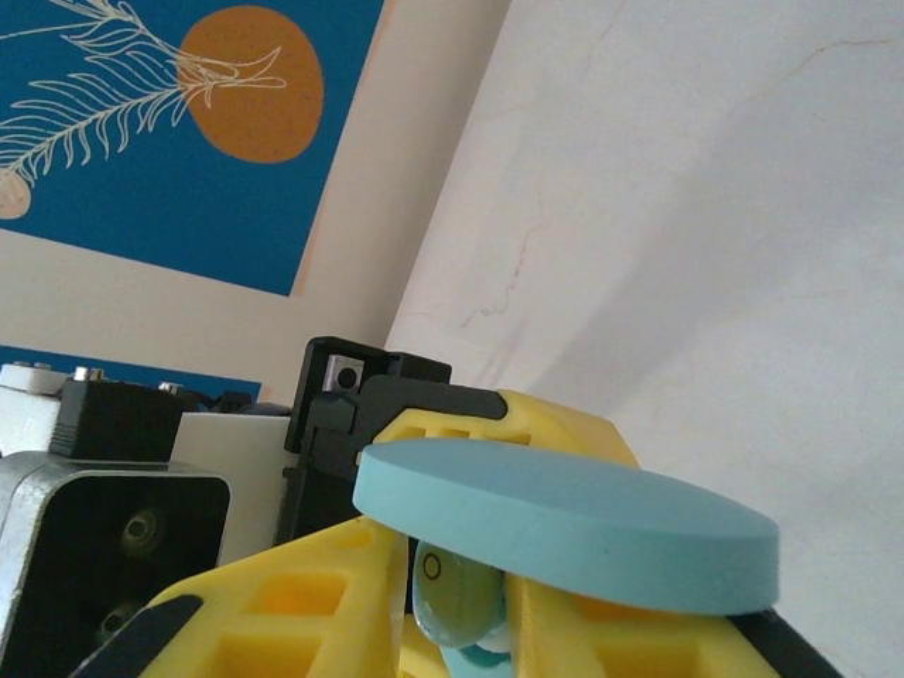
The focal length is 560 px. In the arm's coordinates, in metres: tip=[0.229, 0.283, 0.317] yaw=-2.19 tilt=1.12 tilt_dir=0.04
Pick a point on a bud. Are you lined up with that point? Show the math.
Bud: at (441, 593)
Going straight down, the gripper lands at: (457, 538)
Offset right in the picture ~ 0.004 m
Offset up in the picture ~ -0.008 m
Picture right, in the arm's axes = (cos(yaw), sin(yaw)) = (cos(-2.19), sin(-2.19)) = (-0.580, -0.814)
Picture up, in the arm's axes = (-sin(yaw), cos(yaw)) = (0.814, -0.580)
Move = offset right * picture right + offset up * picture up = 0.004 * (-0.580, -0.814) + (-0.008) * (0.814, -0.580) = (-0.009, 0.001) m
Goal = tip + move = (0.229, 0.283) + (-0.009, 0.001) = (0.220, 0.284) m
Distance to move = sqrt((-0.009)**2 + 0.001**2) = 0.009 m
Lined up (within 0.02 m)? 0.009 < 0.02, so yes
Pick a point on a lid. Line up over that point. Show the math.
Lid: at (565, 523)
Going straight down, the gripper lands at: (457, 538)
Offset right in the picture ~ 0.036 m
Offset up in the picture ~ 0.003 m
Picture right, in the arm's axes = (cos(yaw), sin(yaw)) = (cos(-2.19), sin(-2.19)) = (-0.580, -0.814)
Picture up, in the arm's axes = (-sin(yaw), cos(yaw)) = (0.814, -0.580)
Move = offset right * picture right + offset up * picture up = 0.036 * (-0.580, -0.814) + 0.003 * (0.814, -0.580) = (-0.018, -0.031) m
Goal = tip + move = (0.229, 0.283) + (-0.018, -0.031) = (0.211, 0.252) m
Distance to move = sqrt((-0.018)**2 + (-0.031)**2) = 0.036 m
Lined up before moving (within 0.02 m)? 0.036 >= 0.02, so no
